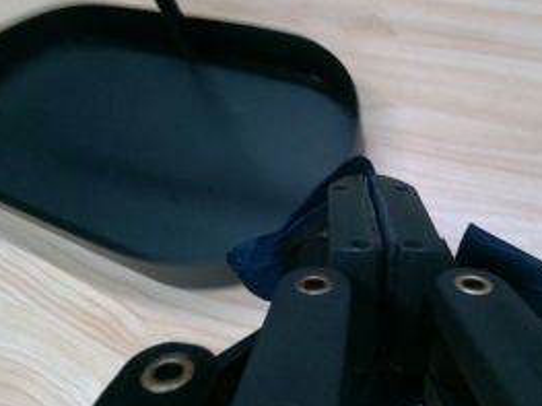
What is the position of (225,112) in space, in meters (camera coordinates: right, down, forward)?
(-0.027, -0.056, 0.280)

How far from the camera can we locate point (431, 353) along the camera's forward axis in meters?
0.075

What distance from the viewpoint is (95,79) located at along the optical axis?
1.091 ft

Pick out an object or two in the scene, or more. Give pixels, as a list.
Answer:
- dark blue strap (524, 281)

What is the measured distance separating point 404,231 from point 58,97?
311 millimetres

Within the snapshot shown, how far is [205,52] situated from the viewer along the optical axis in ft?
1.012

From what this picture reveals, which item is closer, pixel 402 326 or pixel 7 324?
pixel 402 326

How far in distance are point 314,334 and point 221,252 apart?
167mm

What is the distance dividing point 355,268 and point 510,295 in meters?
0.026

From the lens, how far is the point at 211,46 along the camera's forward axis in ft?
0.993

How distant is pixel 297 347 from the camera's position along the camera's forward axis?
2.33 inches

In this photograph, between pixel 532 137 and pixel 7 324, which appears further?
pixel 7 324

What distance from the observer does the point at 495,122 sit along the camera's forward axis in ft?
0.738

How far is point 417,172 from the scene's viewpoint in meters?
0.222

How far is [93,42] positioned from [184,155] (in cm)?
15.5

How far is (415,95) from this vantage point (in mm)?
250

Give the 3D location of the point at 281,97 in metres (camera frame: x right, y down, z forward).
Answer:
(0.007, -0.064, 0.273)

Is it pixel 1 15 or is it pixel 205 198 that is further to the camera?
pixel 1 15
